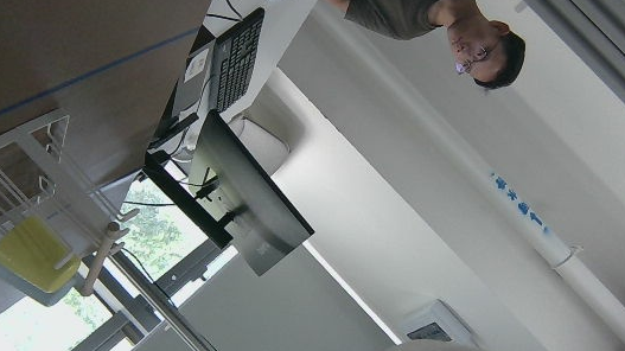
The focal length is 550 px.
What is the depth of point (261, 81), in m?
1.751
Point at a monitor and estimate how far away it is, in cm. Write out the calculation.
Pixel: (235, 189)
Edges: (197, 144), (286, 254)
Apparent size = √((286 - 197)² + (254 - 144)²) = 141 px
Actual size ≈ 30.8 cm
Distance from the camera = focal length · actual size / apparent size = 550 · 30.8 / 141 = 120.1 cm
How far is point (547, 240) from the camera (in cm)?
251.4
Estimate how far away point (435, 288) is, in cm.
262.1
